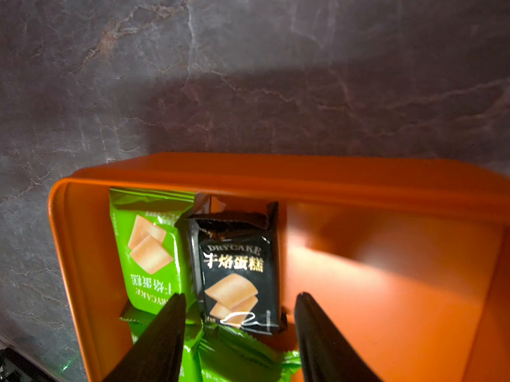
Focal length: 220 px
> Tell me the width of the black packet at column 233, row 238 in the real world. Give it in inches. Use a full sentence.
Edge to edge, the black packet at column 233, row 238 spans 1.9 in.
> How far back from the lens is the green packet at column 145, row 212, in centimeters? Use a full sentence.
The green packet at column 145, row 212 lies at roughly 11.7 cm from the camera.
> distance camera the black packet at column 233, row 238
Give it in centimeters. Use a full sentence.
The black packet at column 233, row 238 sits 11.4 cm from the camera.
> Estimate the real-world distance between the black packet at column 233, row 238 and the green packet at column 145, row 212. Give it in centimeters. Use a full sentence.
The real-world distance between the black packet at column 233, row 238 and the green packet at column 145, row 212 is approximately 4.9 cm.
